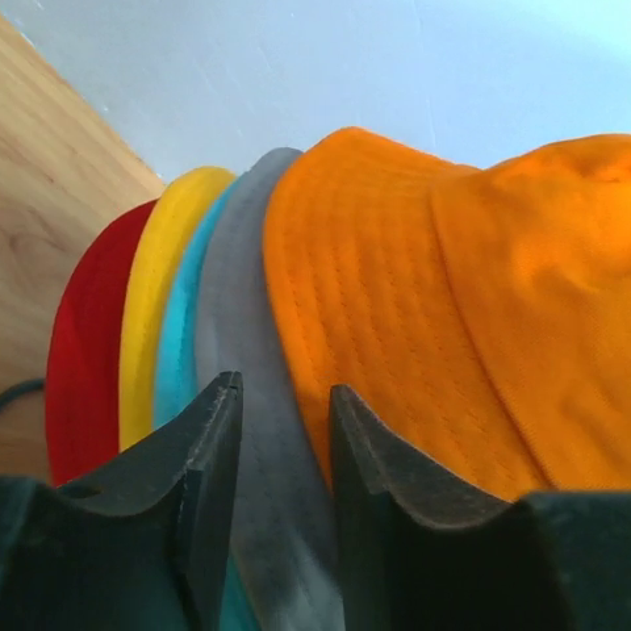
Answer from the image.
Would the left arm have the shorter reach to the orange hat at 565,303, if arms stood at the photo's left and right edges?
no
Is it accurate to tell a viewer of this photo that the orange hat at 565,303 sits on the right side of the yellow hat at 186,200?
yes
